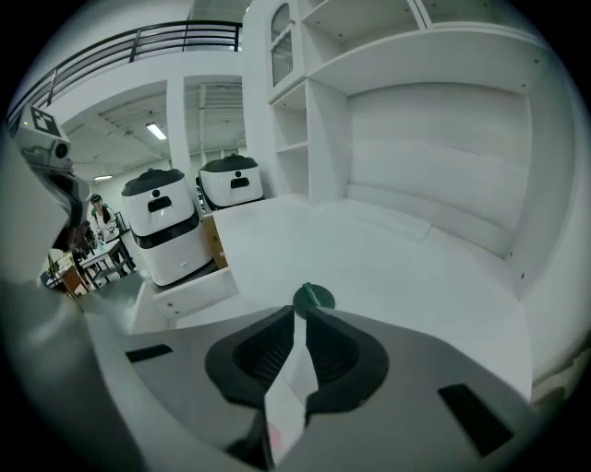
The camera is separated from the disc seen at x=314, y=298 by 16.8 centimeters.
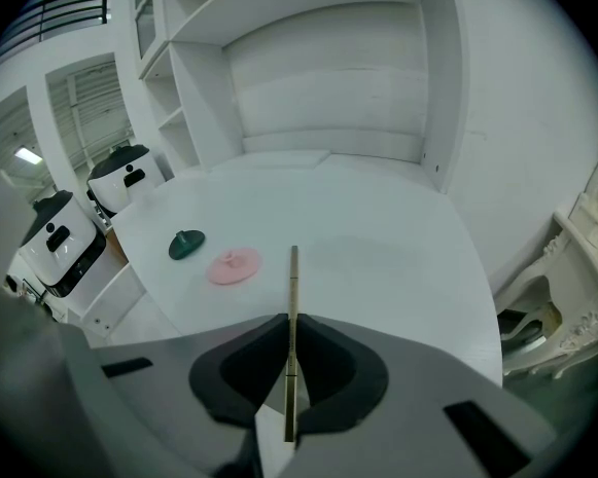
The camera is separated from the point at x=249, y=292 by 13.2 centimeters.
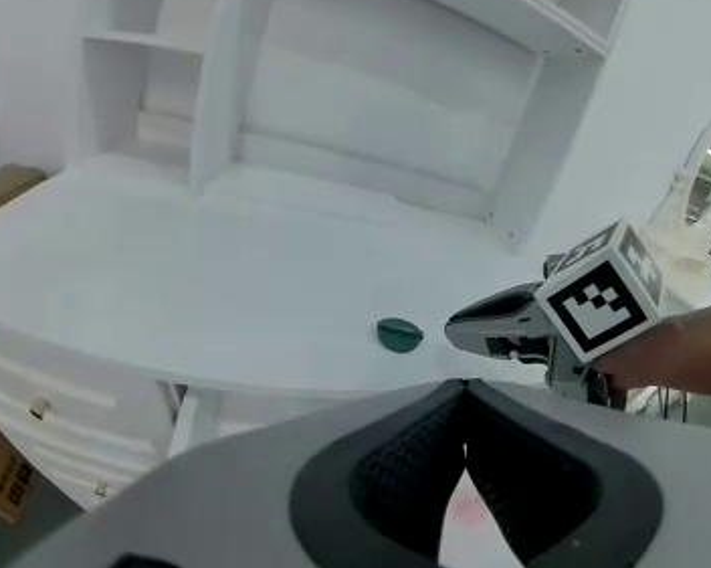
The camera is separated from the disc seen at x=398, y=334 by 36.6 centimeters.
